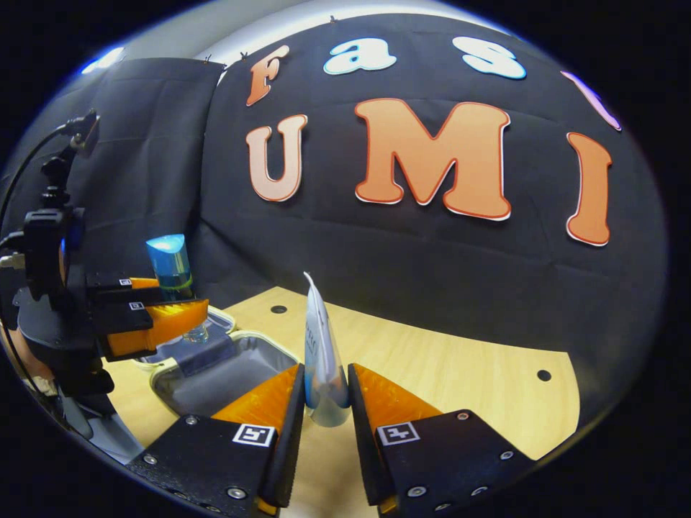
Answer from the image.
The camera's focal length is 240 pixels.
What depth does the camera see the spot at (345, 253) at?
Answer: 24.4 in
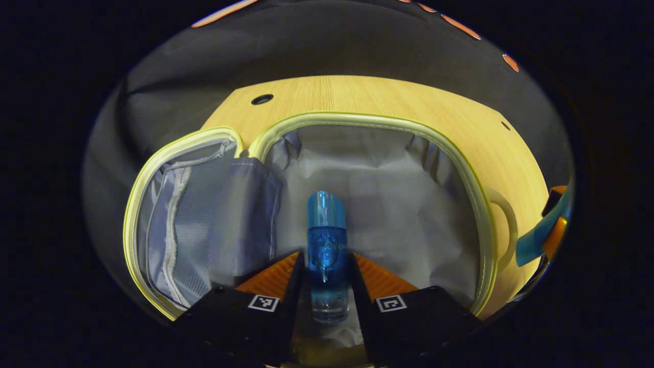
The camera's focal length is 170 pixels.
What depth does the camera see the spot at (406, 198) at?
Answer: 7.1 in
